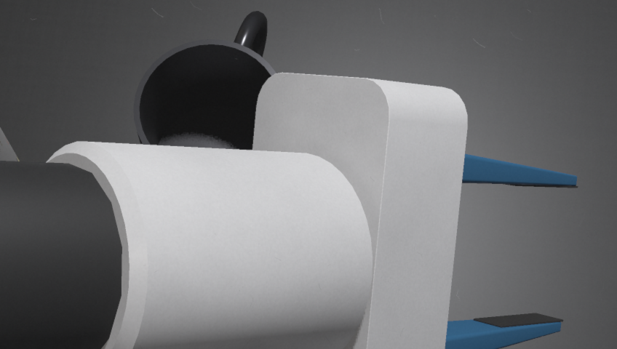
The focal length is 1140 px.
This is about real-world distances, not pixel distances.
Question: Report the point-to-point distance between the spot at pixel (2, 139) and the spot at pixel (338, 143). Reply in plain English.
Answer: Looks like 0.322 m.

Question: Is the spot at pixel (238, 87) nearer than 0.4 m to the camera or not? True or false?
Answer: False

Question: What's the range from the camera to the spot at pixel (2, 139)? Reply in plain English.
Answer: The spot at pixel (2, 139) sits about 0.597 m away.

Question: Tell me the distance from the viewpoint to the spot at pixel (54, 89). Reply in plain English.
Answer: Roughly 0.672 m.

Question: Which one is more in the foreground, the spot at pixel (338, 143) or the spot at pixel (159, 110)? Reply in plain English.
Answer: The spot at pixel (338, 143).

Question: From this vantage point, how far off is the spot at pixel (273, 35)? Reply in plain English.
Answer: Somewhere near 0.689 m.

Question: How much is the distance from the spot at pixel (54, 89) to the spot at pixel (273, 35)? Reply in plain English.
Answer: My estimate is 0.134 m.

